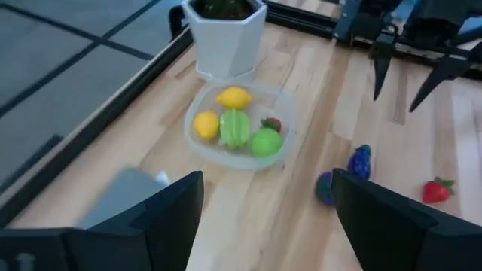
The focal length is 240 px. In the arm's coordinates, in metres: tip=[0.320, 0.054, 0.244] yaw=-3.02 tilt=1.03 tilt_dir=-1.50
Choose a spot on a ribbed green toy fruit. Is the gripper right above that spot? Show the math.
Ribbed green toy fruit: at (235, 127)
Going straight down, the gripper lands: below the picture
Gap right in the picture: about -0.008 m
Gap up in the picture: about 0.199 m
Picture right, in the arm's axes = (cos(yaw), sin(yaw)) = (cos(-3.02), sin(-3.02)) = (-0.993, -0.121)
Picture up, in the arm's axes = (-sin(yaw), cos(yaw)) = (0.121, -0.993)
Move = gap right * picture right + gap up * picture up = -0.008 * (-0.993, -0.121) + 0.199 * (0.121, -0.993) = (0.032, -0.197) m
Goal = tip + move = (0.320, 0.054) + (0.032, -0.197) = (0.352, -0.143) m
Length of the move = sqrt(0.032^2 + (-0.197)^2) = 0.200 m
Lined up (within 0.02 m)? 0.200 >= 0.02, so no
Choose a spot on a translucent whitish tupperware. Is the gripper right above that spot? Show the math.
Translucent whitish tupperware: at (272, 105)
Going straight down, the gripper lands: below the picture
Gap right in the picture: about 0.064 m
Gap up in the picture: about 0.298 m
Picture right, in the arm's axes = (cos(yaw), sin(yaw)) = (cos(-3.02), sin(-3.02)) = (-0.993, -0.121)
Picture up, in the arm's axes = (-sin(yaw), cos(yaw)) = (0.121, -0.993)
Move = gap right * picture right + gap up * picture up = 0.064 * (-0.993, -0.121) + 0.298 * (0.121, -0.993) = (-0.027, -0.304) m
Goal = tip + move = (0.320, 0.054) + (-0.027, -0.304) = (0.293, -0.250) m
Length of the move = sqrt((-0.027)^2 + (-0.304)^2) = 0.305 m
Lined up (within 0.02 m)? 0.305 >= 0.02, so no
